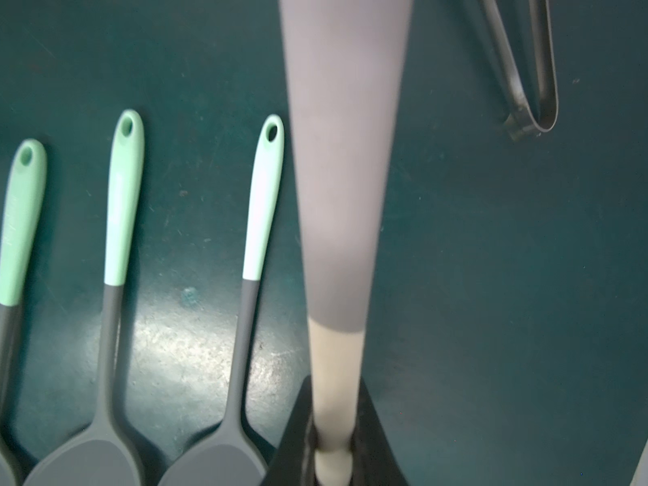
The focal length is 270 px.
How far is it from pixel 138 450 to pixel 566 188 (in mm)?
402

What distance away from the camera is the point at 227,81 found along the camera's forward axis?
8.12 inches

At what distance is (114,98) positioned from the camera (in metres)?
0.21

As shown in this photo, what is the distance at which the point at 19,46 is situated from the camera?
209mm

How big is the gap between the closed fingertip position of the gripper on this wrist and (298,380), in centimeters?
14.4

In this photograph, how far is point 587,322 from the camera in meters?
0.22

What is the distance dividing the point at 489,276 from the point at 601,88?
155mm

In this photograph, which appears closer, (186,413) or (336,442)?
(336,442)

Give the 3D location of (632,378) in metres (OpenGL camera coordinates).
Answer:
(0.255, -0.105, -0.221)

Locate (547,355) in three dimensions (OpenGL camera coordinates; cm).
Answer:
(18.3, -8.6, -22.1)

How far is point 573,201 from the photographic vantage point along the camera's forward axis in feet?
0.68

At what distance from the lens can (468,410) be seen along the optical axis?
0.23 metres

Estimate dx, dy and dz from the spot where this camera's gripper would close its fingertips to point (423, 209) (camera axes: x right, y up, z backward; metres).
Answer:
(0.076, 0.073, -0.115)

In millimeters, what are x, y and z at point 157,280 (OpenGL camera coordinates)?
(-134, -28, -223)

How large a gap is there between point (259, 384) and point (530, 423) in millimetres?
228

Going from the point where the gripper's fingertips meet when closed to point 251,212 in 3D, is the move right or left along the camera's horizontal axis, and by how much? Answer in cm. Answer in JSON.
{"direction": "left", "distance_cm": 5.6}

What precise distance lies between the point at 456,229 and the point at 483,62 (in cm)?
11.8

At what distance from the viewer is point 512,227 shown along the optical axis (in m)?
0.21

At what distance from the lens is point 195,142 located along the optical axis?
0.21 m

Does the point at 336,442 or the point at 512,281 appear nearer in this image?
the point at 336,442

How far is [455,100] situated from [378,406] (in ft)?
0.77

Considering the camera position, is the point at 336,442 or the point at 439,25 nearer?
the point at 336,442

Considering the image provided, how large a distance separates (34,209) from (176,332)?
0.13m

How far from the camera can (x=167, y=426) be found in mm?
237

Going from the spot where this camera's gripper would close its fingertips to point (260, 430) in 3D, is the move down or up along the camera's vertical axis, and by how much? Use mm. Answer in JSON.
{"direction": "down", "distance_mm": 96}
